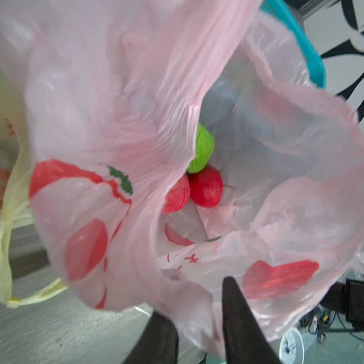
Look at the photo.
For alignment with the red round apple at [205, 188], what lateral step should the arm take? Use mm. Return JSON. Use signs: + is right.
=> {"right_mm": 12}
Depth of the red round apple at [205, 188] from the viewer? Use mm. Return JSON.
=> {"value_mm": 260}
